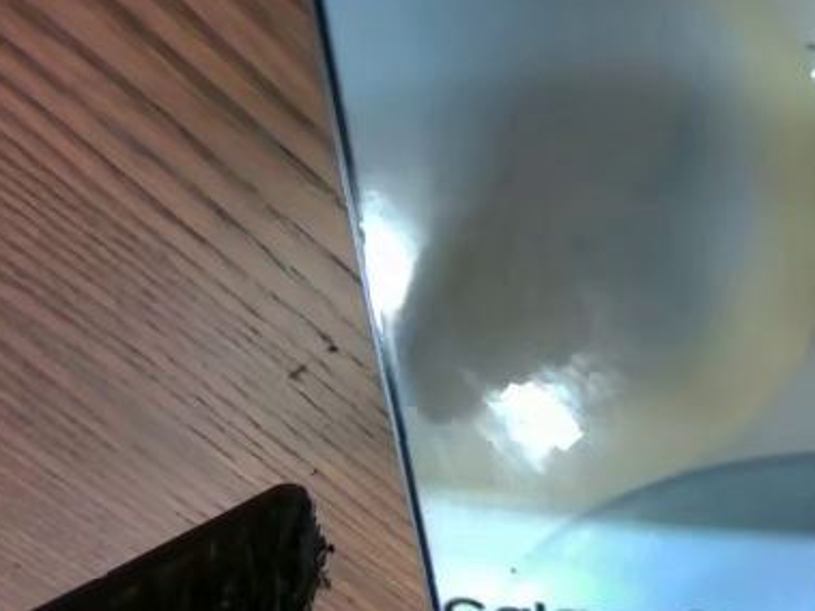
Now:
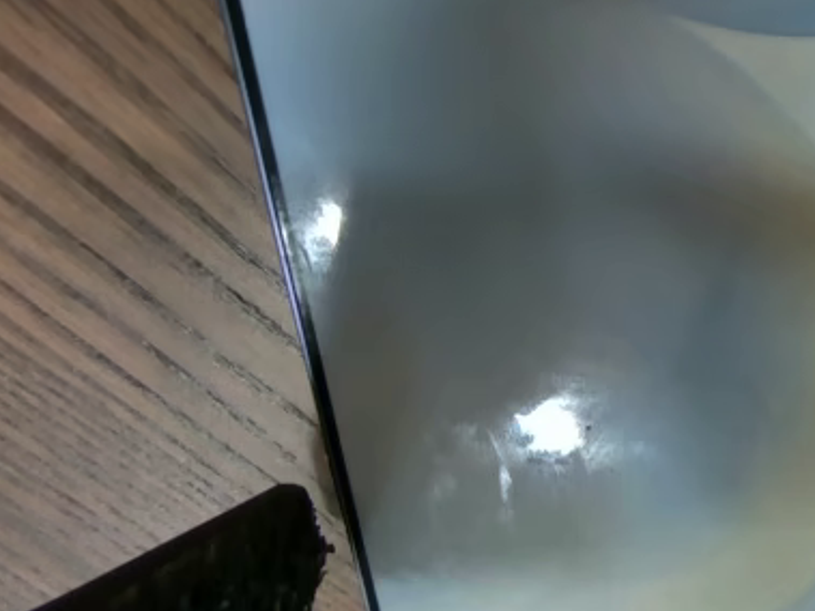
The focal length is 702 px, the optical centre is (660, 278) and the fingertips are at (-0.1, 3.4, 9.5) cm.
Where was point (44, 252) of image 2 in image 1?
[121, 113]
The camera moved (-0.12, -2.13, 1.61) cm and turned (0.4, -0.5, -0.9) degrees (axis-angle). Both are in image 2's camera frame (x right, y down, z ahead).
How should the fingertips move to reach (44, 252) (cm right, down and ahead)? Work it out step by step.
Match in image 1: (121, 113)
Lens distortion: small
With the camera's turn undone = (121, 113) rotated by (-0.4, 0.5, 0.9) degrees = (134, 111)
Disparity in y = 111 − 252 = -141 px
Pixels from centre = 111 − 278 = -167 px
Depth = (focal length × move down − pixels from centre × move ahead) ÷ disparity = (702 × (-2.13) − (-167) × 1.61) ÷ (-141) = (-1495.26 − (-268.87)) ÷ (-141) = -1226.39 ÷ (-141) = 8.7 cm
Right of the camera = (x − centre x) × depth ÷ focal length = (44 − 660) × 8.7 ÷ 702 = -7.6 cm
Down from the camera = (y − centre y) × depth ÷ focal length = (252 − 278) × 8.7 ÷ 702 = -0.3 cm
Offset = (right, down, depth) − fingertips = (-7.6, -0.3, 8.7) − (-0.1, 3.4, 9.5) = (-7.5, -3.7, -0.8) cm
Would the fingertips close on that exact spot? no
